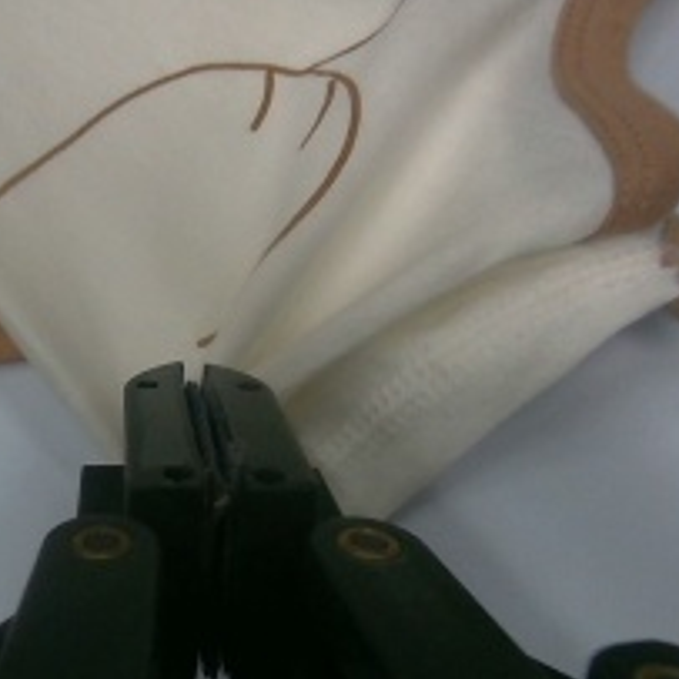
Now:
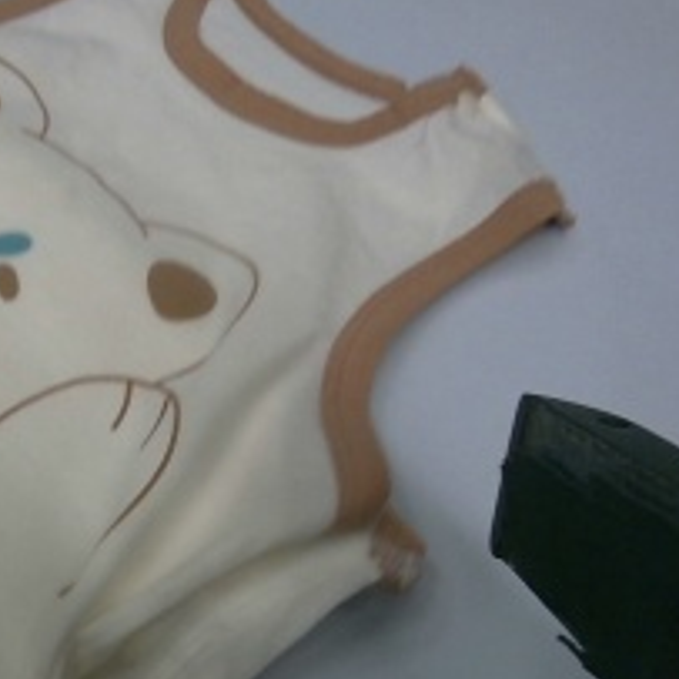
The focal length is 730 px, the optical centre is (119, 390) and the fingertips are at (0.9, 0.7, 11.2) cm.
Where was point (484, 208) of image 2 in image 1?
out of view
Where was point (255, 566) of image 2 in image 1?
[481, 290]
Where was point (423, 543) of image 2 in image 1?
out of view
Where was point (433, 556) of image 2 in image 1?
out of view
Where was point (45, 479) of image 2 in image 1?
[166, 193]
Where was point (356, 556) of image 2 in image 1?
[640, 266]
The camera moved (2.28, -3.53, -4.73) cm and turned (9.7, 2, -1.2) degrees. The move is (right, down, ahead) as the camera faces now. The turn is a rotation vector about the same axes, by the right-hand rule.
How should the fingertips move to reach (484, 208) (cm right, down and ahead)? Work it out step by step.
In image 1: out of view, so can't triangulate
Depth by eye ≈ 22.3 cm
Right of the camera = (x − centre x) × depth ÷ focal length = (484 − 119) × 22.3 ÷ 730 = 11.2 cm
Down from the camera = (y − centre y) × depth ÷ focal length = (208 − 390) × 22.3 ÷ 730 = -5.6 cm
From the fingertips = (right, down, depth) − fingertips = (11.2, -5.6, 22.3) − (0.9, 0.7, 11.2) = (10.3, -6.3, 11.1) cm
Between the fingers? no
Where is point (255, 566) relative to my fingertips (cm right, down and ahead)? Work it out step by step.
In image 1: (481, 290)
Lens distortion: small
Corrected for the turn = (481, 290) rotated by (-9.7, -2, 1.2) degrees = (448, 422)
Disparity in x = 448 − 255 = 193 px
Pixels from centre = 448 − 119 = 329 px
Depth = (focal length × move right − pixels from centre × move ahead) ÷ disparity = (730 × 2.28 − 329 × (-4.73)) ÷ 193 = (1664.4 − (-1556.17)) ÷ 193 = 3220.57 ÷ 193 = 16.7 cm
Right of the camera = (x − centre x) × depth ÷ focal length = (255 − 119) × 16.7 ÷ 730 = 3.1 cm
Down from the camera = (y − centre y) × depth ÷ focal length = (566 − 390) × 16.7 ÷ 730 = 4.0 cm
From the fingertips = (right, down, depth) − fingertips = (3.1, 4.0, 16.7) − (0.9, 0.7, 11.2) = (2.2, 3.3, 5.5) cm
Between the fingers? no
